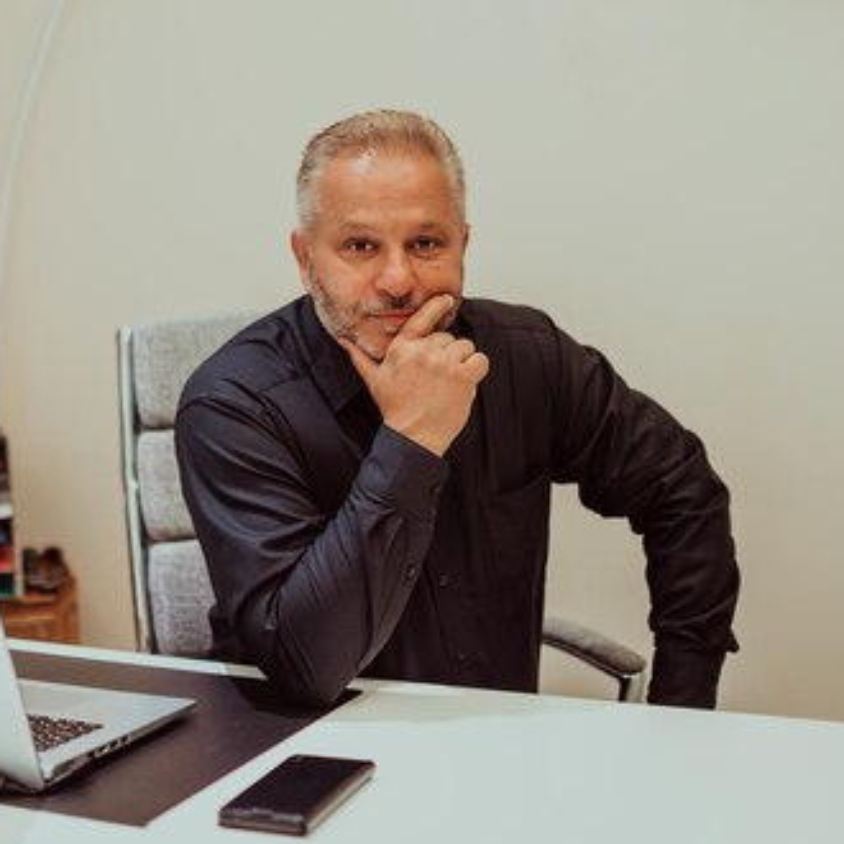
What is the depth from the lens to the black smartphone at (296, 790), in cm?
117.9
